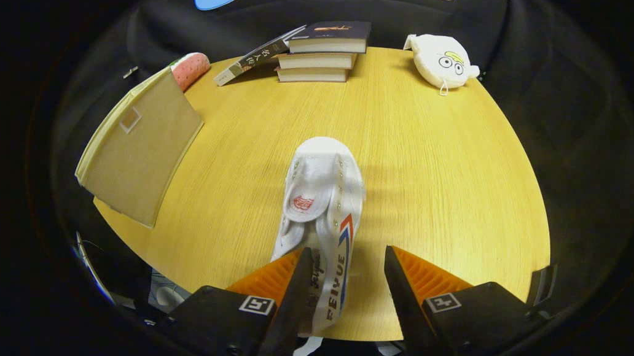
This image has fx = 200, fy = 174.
### between the spot at (x=405, y=34) and the spot at (x=391, y=252) which is further from camera
The spot at (x=405, y=34) is more distant.

### How far are the yellow wood-grain table at (x=443, y=177) and the spot at (x=270, y=81) from each other (centimeters)?
They're about 46.6cm apart.

### Give me the depth of the spot at (x=515, y=146). Measure in centimeters.
That's 22.7cm.

